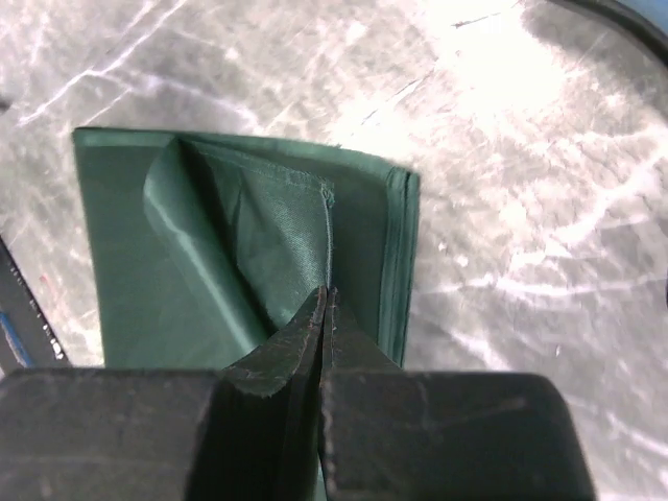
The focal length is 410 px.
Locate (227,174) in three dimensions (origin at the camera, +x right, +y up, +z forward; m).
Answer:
(-0.067, 0.043, 0.238)

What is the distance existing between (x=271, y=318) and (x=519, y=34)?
187 mm

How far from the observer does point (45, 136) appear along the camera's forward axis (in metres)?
0.32

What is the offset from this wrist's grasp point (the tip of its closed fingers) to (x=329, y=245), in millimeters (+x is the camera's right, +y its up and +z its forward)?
(-1, 20, 57)

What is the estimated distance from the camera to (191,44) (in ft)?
0.78

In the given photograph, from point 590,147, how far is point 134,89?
26.4 centimetres

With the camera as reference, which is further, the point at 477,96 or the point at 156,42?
the point at 156,42

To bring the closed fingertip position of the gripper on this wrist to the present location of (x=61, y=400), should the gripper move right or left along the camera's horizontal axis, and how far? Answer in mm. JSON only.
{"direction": "left", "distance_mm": 17}

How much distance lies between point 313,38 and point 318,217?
88 millimetres

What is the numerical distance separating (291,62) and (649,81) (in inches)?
6.07

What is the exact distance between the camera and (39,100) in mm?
317

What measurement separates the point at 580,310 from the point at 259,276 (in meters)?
0.16

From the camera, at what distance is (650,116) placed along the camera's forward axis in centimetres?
14.7

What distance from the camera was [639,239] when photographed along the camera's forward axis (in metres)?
0.16

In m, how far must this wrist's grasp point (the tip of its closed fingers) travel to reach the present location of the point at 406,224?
0.07

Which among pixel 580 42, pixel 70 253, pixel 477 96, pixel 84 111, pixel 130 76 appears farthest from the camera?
pixel 70 253

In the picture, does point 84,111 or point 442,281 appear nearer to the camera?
point 442,281

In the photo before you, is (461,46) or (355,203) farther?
(355,203)

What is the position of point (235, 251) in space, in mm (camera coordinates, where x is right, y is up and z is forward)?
(-63, -2, 244)

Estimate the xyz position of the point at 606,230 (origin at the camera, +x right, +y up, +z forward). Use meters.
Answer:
(0.105, 0.007, 0.161)

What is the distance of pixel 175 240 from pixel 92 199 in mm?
108

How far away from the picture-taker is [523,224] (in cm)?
17.5

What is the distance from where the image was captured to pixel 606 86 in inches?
5.95

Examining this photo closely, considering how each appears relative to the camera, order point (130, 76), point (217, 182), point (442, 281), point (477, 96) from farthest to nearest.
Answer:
point (130, 76) → point (217, 182) → point (442, 281) → point (477, 96)

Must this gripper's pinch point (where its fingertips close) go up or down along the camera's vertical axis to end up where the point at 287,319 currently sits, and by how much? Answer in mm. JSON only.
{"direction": "down", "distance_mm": 23}

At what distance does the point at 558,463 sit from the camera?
0.096 ft

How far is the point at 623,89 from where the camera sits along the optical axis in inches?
5.86
